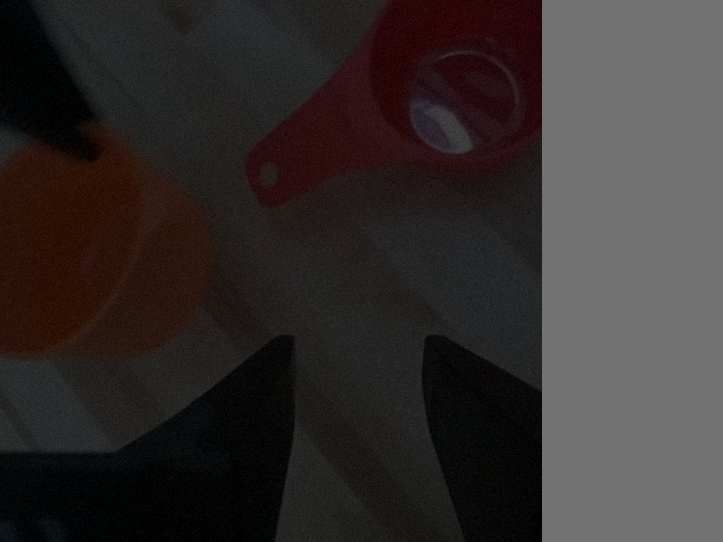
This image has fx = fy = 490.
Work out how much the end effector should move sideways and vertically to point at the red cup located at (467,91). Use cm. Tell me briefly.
Approximately 5.9 centimeters right and 5.6 centimeters up.
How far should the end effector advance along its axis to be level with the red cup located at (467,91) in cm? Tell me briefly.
About 14.2 centimeters.
